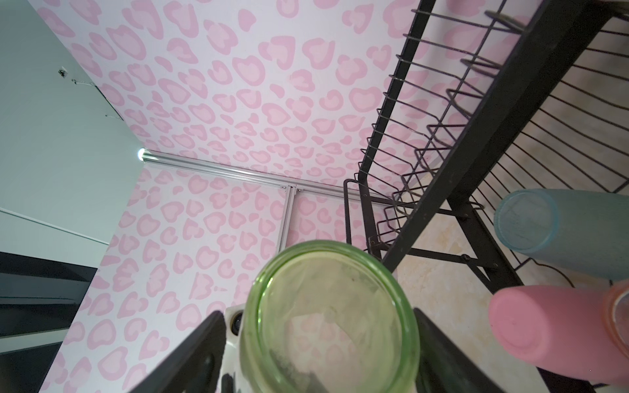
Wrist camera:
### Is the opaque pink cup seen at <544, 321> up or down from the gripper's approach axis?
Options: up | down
down

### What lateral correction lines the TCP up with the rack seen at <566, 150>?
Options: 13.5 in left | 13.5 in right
13.5 in right

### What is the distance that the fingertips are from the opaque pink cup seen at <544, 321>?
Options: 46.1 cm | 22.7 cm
22.7 cm

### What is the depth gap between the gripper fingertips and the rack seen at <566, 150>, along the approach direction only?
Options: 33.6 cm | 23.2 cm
23.2 cm

